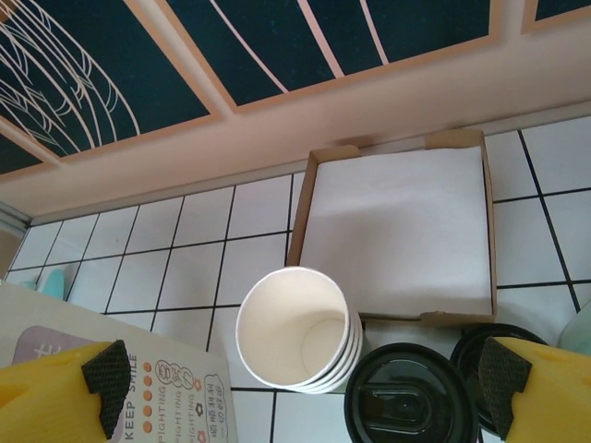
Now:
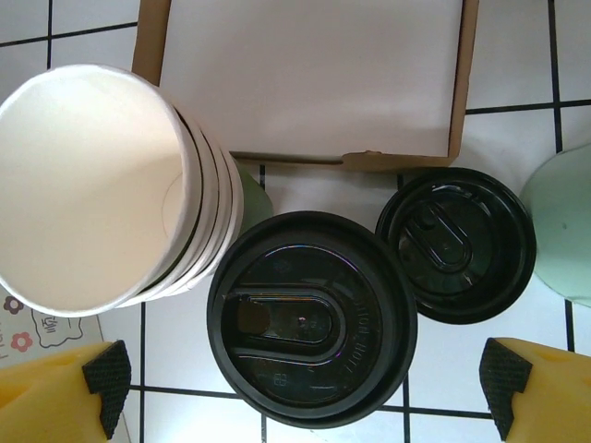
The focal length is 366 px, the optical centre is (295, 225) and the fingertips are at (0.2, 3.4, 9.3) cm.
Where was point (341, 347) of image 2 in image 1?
[429, 423]
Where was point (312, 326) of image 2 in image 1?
[411, 410]
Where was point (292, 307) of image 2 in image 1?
[398, 398]
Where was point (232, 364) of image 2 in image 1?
[365, 431]
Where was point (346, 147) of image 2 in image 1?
[422, 309]
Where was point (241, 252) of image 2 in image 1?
[367, 364]
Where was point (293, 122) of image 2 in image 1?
[386, 293]
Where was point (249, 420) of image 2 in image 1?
out of view
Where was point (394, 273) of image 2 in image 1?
[459, 380]
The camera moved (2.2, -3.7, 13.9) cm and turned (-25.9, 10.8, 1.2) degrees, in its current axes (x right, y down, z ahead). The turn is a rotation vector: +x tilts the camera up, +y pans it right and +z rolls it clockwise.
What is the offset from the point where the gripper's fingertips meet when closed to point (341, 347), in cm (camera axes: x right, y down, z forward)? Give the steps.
Same point in image 1: (429, 423)
Lens distortion: small
With the camera's turn undone = (429, 423) rotated by (25.9, -10.8, -1.2) degrees = (345, 235)
Parallax in y = 235 − 347 = -112 px
Pixels from centre = 235 − 225 = 10 px
Depth = (focal length × move down − pixels from centre × move ahead) ÷ parallax = (366 × (-3.7) − 10 × 13.9) ÷ (-112) = (-1354.2 − 139) ÷ (-112) = -1493.2 ÷ (-112) = 13.3 cm
Right of the camera = (x − centre x) × depth ÷ focal length = (341 − 295) × 13.3 ÷ 366 = 1.7 cm
Down from the camera = (y − centre y) × depth ÷ focal length = (347 − 225) × 13.3 ÷ 366 = 4.4 cm
Offset = (right, down, depth) − fingertips = (1.7, 4.4, 13.3) − (0.2, 3.4, 9.3) = (1.5, 1.0, 4.0) cm
Between the fingers? no
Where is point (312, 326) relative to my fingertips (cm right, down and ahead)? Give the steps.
Same point in image 1: (411, 410)
Lens distortion: small
With the camera's turn undone = (411, 410) rotated by (25.9, -10.8, -1.2) degrees = (331, 226)
Parallax in y = 226 − 326 = -100 px
Pixels from centre = 226 − 225 = 1 px
Depth = (focal length × move down − pixels from centre × move ahead) ÷ parallax = (366 × (-3.7) − 1 × 13.9) ÷ (-100) = (-1354.2 − 13.9) ÷ (-100) = -1368.1 ÷ (-100) = 13.7 cm
Right of the camera = (x − centre x) × depth ÷ focal length = (312 − 295) × 13.7 ÷ 366 = 0.6 cm
Down from the camera = (y − centre y) × depth ÷ focal length = (326 − 225) × 13.7 ÷ 366 = 3.8 cm
Offset = (right, down, depth) − fingertips = (0.6, 3.8, 13.7) − (0.2, 3.4, 9.3) = (0.4, 0.4, 4.4) cm
Between the fingers? no
